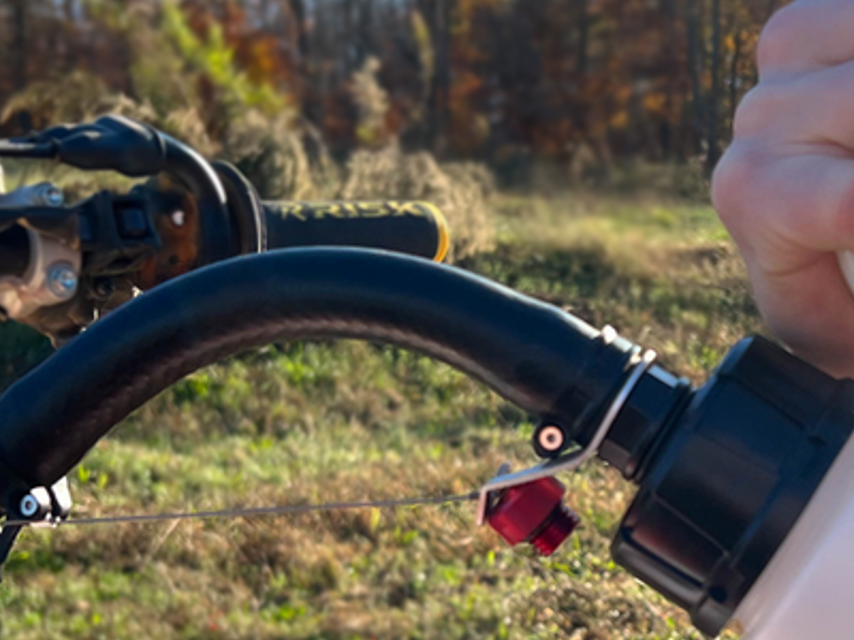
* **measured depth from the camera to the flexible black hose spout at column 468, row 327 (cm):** 65.9
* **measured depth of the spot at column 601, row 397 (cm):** 64.4
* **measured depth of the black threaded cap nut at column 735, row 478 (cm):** 62.7
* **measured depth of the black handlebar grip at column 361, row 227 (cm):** 90.5
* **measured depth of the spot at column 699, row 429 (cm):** 63.1
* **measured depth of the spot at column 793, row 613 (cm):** 61.7
